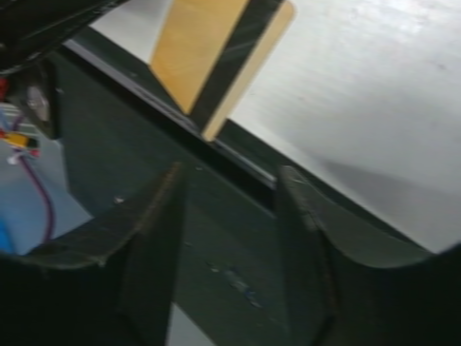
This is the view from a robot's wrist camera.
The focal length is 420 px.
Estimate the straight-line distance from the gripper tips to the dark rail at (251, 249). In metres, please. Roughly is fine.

About 0.08 m.

